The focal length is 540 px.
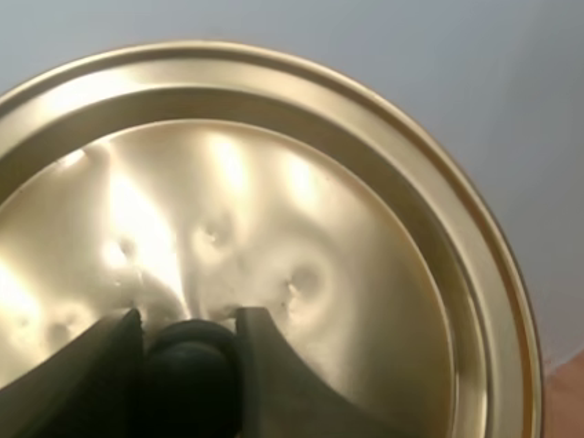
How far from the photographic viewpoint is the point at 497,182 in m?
0.458

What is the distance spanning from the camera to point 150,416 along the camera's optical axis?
0.370ft

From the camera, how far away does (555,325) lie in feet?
1.787

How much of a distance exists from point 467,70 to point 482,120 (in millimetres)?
43

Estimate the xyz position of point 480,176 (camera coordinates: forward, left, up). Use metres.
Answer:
(0.450, -0.153, 0.035)

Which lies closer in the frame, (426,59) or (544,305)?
(426,59)

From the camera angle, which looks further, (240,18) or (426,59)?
(426,59)

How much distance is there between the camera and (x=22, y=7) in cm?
30.5

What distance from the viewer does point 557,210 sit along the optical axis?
0.490 m

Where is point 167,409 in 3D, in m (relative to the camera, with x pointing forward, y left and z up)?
(0.113, 0.027, -0.041)

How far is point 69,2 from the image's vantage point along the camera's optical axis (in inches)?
12.24

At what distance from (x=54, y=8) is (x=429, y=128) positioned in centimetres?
27.7

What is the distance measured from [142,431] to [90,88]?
95 mm

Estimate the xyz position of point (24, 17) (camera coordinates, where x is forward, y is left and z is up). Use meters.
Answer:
(0.306, 0.161, 0.121)

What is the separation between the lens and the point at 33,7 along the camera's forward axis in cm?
30.6

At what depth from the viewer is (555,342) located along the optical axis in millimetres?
554

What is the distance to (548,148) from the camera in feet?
1.515

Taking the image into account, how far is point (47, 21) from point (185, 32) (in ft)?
0.275

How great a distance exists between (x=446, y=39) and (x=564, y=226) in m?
0.217

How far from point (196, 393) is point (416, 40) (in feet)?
1.116

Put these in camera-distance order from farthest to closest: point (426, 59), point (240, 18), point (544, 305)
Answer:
1. point (544, 305)
2. point (426, 59)
3. point (240, 18)

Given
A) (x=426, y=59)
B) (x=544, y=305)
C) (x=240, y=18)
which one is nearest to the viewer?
(x=240, y=18)
